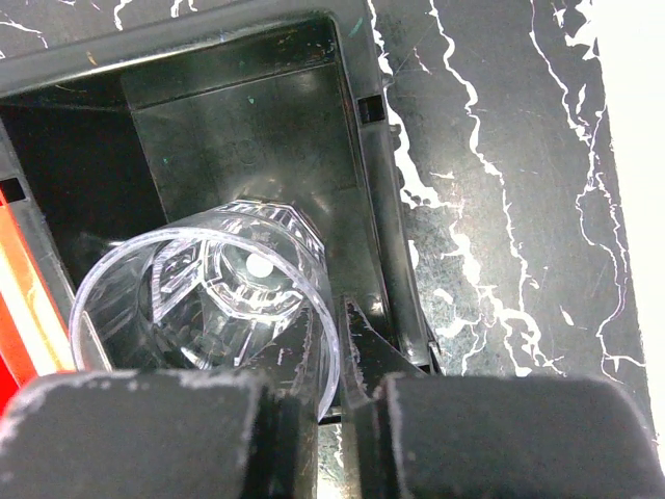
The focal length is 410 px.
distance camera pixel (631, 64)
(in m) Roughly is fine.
Roughly 0.18 m.

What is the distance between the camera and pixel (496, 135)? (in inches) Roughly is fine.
Maybe 8 in.

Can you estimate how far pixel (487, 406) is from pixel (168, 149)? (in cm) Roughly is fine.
That's roughly 20 cm.

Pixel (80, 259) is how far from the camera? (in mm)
Estimated at 137 mm.

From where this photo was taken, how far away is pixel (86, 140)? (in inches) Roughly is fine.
I'd estimate 6 in.

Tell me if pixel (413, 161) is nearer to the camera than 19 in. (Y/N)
Y.

